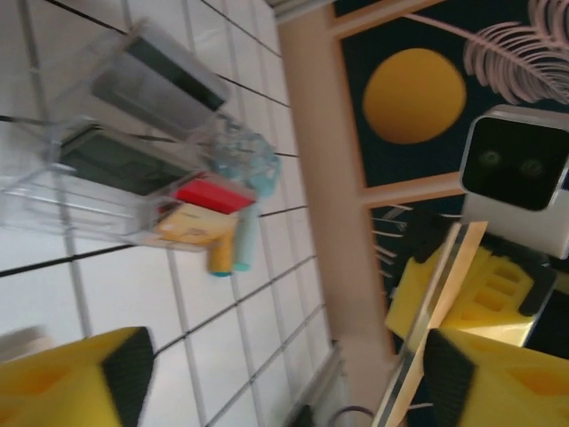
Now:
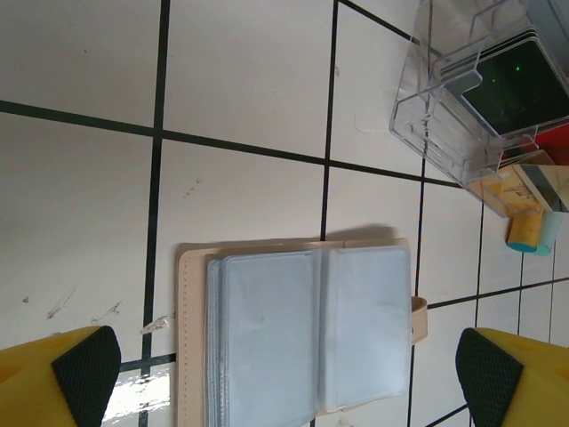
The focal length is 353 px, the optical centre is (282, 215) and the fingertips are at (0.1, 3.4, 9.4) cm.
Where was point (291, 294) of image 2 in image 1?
out of view
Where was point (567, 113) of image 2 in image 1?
[187, 173]
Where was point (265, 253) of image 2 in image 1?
out of view
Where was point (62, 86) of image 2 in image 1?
out of view
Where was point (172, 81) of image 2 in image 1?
out of view
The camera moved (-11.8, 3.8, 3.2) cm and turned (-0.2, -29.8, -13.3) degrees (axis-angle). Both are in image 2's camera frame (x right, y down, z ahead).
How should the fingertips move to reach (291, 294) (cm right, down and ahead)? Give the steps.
In image 1: out of view, so can't triangulate
Estimated depth ≈ 18.6 cm
Right of the camera = (x − centre x) × depth ÷ focal length = (291 − 282) × 18.6 ÷ 353 = 0.5 cm
Down from the camera = (y − centre y) × depth ÷ focal length = (294 − 215) × 18.6 ÷ 353 = 4.2 cm
From the fingertips = (right, down, depth) − fingertips = (0.5, 4.2, 18.6) − (0.1, 3.4, 9.4) = (0.4, 0.8, 9.2) cm
Between the fingers? no
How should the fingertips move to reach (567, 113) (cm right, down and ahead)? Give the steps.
In image 1: (187, 173)
Lens distortion: small
Without the rotation = (187, 173) rotated by (0.2, 29.8, 13.3) degrees = (386, 172)
Disparity in x = 386 − 567 = -181 px
Pixels from centre = 386 − 282 = 104 px
Depth = (focal length × move right − pixels from centre × move ahead) ÷ disparity = (353 × (-11.8) − 104 × 3.2) ÷ (-181) = (-4165.4 − 332.8) ÷ (-181) = -4498.2 ÷ (-181) = 24.9 cm
Right of the camera ≈ 20.4 cm
Down from the camera ≈ -7.3 cm
From the fingertips = (right, down, depth) − fingertips = (20.4, -7.3, 24.9) − (0.1, 3.4, 9.4) = (20.3, -10.7, 15.5) cm
Between the fingers? no
